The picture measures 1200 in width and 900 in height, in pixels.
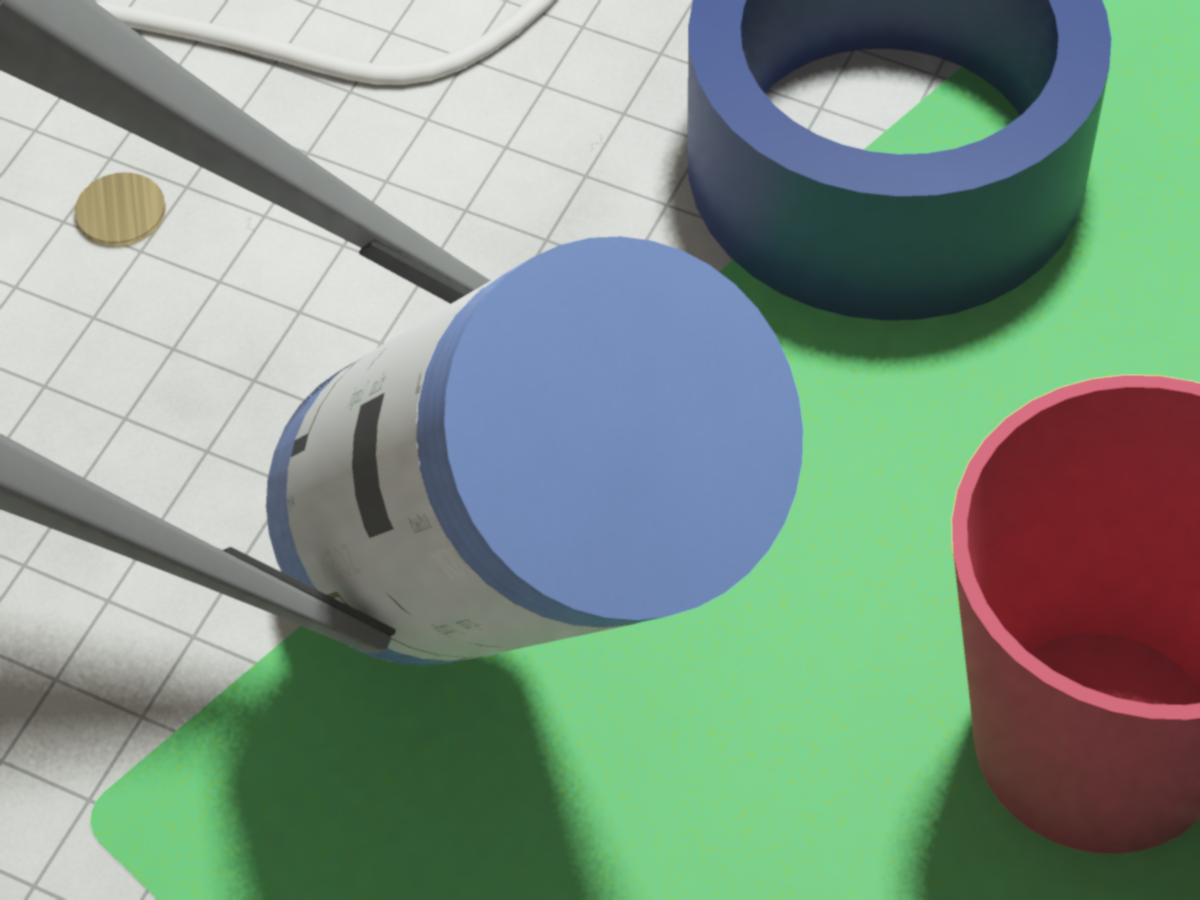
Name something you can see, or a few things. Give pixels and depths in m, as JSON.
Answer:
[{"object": "bottle", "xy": [545, 456], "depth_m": 0.460}]

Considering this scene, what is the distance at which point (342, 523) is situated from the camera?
0.51 meters

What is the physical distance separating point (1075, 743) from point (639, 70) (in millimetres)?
253

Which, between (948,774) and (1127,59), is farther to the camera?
(1127,59)

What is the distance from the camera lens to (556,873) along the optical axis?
59.1 centimetres

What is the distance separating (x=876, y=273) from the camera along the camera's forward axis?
2.152ft

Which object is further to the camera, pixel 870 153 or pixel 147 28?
pixel 147 28

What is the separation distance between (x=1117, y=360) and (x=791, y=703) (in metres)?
0.12

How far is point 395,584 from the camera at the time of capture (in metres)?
0.51

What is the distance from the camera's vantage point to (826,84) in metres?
0.71

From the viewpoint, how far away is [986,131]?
27.70 inches

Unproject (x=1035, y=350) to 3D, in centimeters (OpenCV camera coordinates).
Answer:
(10.5, -2.4, 66.5)

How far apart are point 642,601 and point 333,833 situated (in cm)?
16.0

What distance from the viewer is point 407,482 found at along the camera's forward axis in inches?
18.70

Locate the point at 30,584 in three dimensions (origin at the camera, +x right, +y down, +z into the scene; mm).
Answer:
(-131, 31, 635)

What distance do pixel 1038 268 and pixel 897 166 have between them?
0.06 metres

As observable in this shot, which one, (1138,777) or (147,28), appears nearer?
(1138,777)

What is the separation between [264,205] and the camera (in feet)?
2.28
